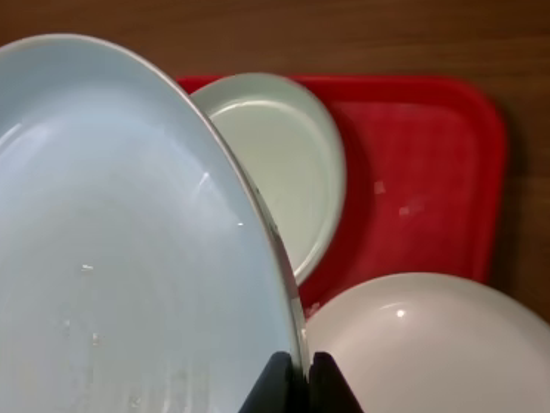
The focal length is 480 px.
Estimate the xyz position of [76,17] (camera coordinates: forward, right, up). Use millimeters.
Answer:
(528, -215, 206)

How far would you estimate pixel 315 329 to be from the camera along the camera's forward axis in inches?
11.24

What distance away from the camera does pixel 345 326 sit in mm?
279

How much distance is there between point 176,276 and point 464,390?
0.195 metres

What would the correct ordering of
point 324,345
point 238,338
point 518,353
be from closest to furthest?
point 238,338
point 518,353
point 324,345

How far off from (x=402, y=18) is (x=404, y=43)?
0.068ft

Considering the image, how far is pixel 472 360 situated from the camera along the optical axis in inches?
9.67

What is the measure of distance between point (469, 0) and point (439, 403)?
0.258 meters

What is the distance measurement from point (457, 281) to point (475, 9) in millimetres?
188

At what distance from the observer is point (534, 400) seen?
0.228 m

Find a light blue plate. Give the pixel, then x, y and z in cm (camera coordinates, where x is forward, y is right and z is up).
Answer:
[71,259], at (13.5, -5.5, -1.5)

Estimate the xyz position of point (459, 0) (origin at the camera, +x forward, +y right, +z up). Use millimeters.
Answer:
(320, 127, 142)

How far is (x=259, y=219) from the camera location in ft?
0.344

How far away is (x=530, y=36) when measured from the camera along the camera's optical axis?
0.291m

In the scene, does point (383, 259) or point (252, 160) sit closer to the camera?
point (383, 259)

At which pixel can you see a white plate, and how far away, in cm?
(469, 379), 24.5 cm

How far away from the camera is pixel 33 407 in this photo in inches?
5.48

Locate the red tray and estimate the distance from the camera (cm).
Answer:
(425,156), 30.2 cm

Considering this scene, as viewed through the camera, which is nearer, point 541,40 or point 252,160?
point 541,40

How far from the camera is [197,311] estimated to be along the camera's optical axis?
0.380ft
